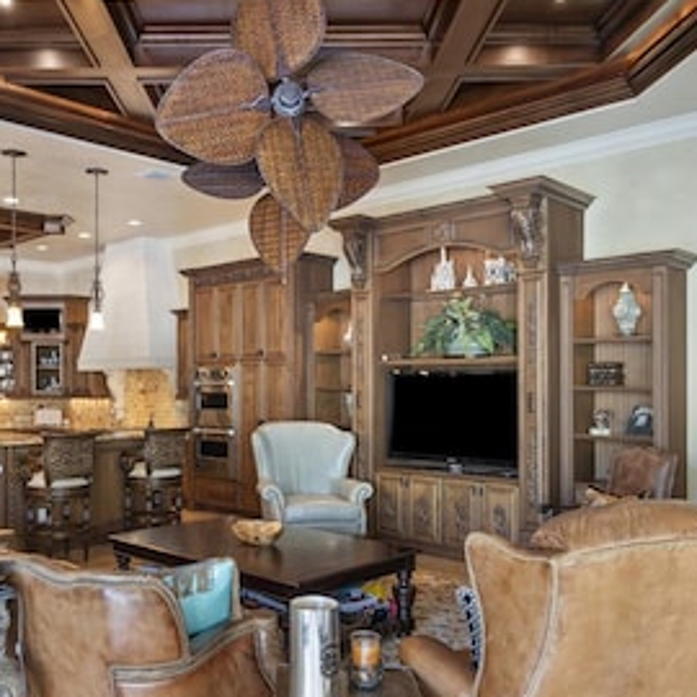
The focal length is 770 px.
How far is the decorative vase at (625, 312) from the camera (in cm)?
518.8
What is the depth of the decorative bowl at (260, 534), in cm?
405.1
